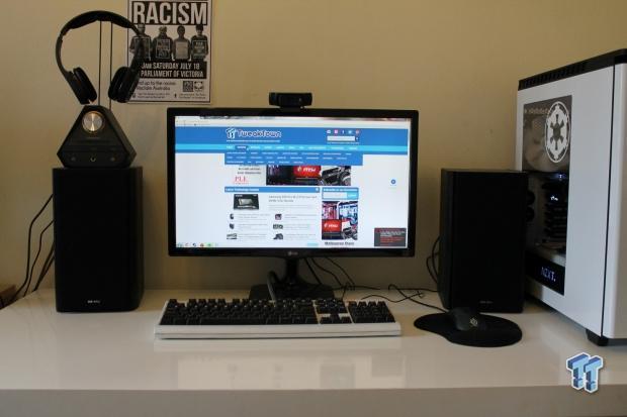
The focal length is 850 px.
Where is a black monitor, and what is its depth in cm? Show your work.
Pixel: (292, 186)
Endpoints: (169, 186), (416, 186)
Size in the image = 416 - 169 = 247 px
Physical size ≈ 52.4 cm
Distance from the camera = focal length × physical size / size in the image = 850 × 52.4 / 247 = 180.3 cm
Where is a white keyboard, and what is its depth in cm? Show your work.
Pixel: (274, 319)
Endpoints: (159, 321), (393, 319)
Size in the image = √((393 - 159)² + (321 - 319)²) = 234 px
Physical size ≈ 43.7 cm
Distance from the camera = focal length × physical size / size in the image = 850 × 43.7 / 234 = 158.7 cm
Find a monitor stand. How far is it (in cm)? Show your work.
Pixel: (290, 286)
Endpoints: (253, 286), (332, 289)
Size in the image = √((332 - 253)² + (289 - 286)²) = 79 px
Physical size ≈ 17.2 cm
Distance from the camera = focal length × physical size / size in the image = 850 × 17.2 / 79 = 185.1 cm
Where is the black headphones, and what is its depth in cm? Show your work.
Pixel: (121, 74)
Endpoints: (87, 12), (115, 100)
Size in the image = √((115 - 87)² + (100 - 12)²) = 92 px
Physical size ≈ 19.5 cm
Distance from the camera = focal length × physical size / size in the image = 850 × 19.5 / 92 = 180.2 cm
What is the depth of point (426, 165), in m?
1.958
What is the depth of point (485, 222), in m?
1.734
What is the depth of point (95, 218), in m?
1.706
